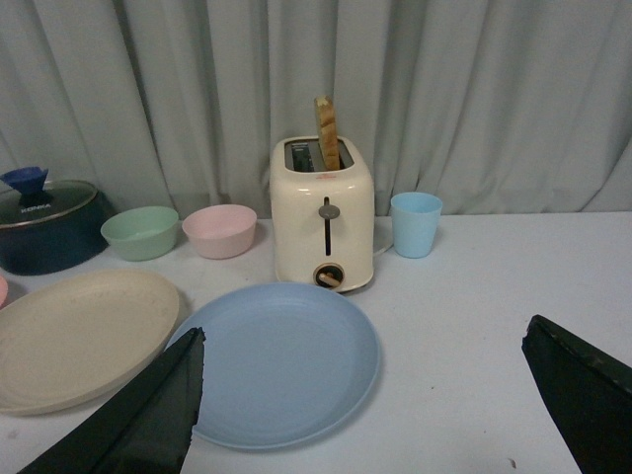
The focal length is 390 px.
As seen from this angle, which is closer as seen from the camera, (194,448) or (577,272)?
(194,448)

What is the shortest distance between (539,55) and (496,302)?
0.361 metres

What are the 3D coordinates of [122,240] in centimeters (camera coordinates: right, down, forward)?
(-28.9, -0.2, 58.6)

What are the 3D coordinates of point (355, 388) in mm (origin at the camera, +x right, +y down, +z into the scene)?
(39, 144, 384)

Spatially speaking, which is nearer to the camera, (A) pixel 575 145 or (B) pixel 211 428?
(B) pixel 211 428

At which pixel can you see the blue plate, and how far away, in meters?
(281, 359), 0.427 meters

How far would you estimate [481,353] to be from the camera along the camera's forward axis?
17.14 inches

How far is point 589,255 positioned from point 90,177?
816 mm

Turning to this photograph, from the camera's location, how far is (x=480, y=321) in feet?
1.574

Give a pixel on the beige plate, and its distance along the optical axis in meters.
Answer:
(80,336), 0.466 meters

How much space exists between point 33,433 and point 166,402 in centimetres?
39.6

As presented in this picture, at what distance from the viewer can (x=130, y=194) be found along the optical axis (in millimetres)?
682

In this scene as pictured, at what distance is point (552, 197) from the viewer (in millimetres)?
697

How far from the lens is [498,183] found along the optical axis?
2.229 feet

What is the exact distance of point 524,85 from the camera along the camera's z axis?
0.585 meters

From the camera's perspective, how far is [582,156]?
649 millimetres

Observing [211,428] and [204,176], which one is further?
[204,176]

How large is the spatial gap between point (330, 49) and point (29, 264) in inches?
21.34

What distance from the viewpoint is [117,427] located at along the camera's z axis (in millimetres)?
67
